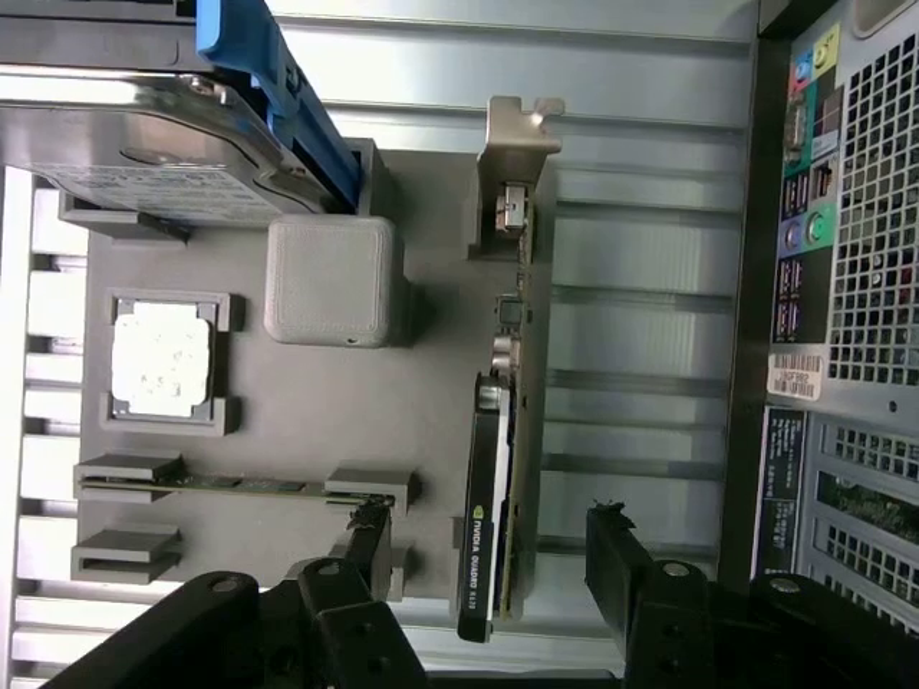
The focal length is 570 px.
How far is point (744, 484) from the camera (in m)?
0.25
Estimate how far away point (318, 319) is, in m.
0.12
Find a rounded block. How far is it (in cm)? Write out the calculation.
Pixel: (330, 279)
Edge pixels: (325, 345), (332, 216)
Size in pixels = sqrt((332 - 325)^2 + (345 - 216)^2) = 129 px
Actual size ≈ 2.8 cm
Distance = focal length * actual size / size in pixels = 570 * 2.8 / 129 = 12.4 cm
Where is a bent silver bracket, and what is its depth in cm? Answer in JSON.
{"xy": [519, 158], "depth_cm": 15.1}
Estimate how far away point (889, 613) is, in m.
0.20
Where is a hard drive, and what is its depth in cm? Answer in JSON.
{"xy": [128, 142], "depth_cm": 14.3}
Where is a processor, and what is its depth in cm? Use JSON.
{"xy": [161, 358], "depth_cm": 24.9}
